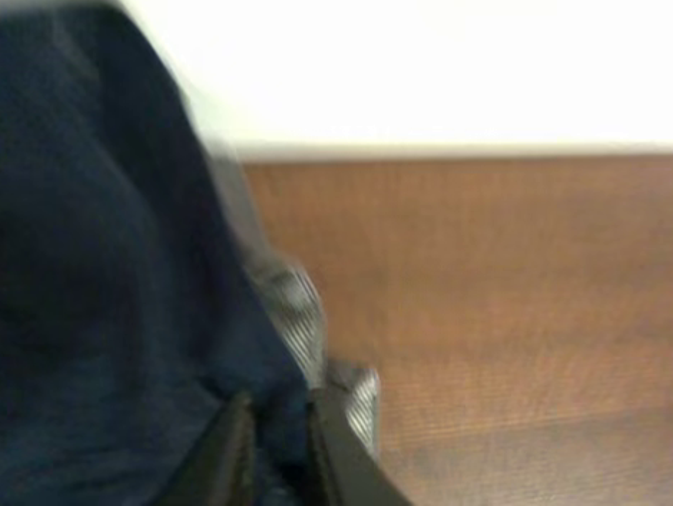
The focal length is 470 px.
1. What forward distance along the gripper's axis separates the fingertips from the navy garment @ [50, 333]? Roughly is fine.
That'd be 3 inches.
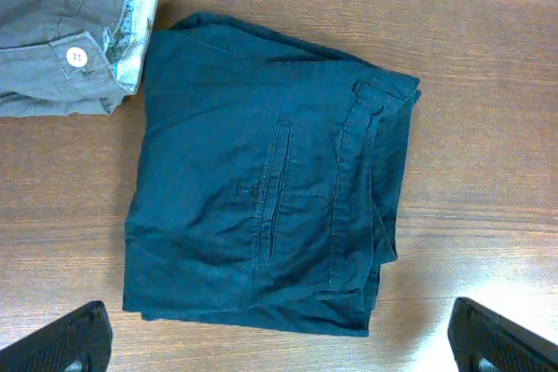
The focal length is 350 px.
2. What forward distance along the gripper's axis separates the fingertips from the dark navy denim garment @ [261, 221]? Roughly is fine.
That'd be 8 inches.
